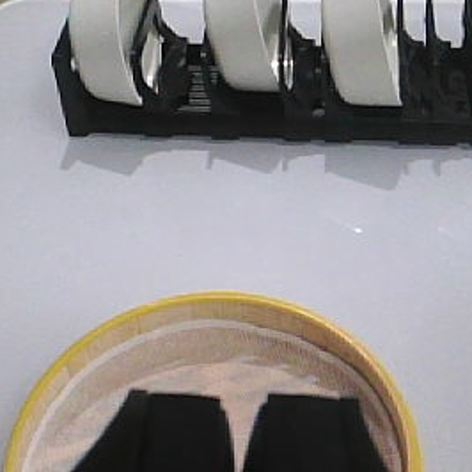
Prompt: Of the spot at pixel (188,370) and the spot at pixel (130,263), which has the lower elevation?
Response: spot at pixel (130,263)

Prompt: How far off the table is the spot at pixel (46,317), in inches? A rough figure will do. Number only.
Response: 0

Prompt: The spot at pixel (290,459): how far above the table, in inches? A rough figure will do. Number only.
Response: 15

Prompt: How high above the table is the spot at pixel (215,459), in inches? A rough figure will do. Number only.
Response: 15

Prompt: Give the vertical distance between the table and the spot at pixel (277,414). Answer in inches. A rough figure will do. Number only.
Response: 15

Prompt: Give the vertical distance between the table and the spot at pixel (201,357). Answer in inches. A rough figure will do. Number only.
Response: 1

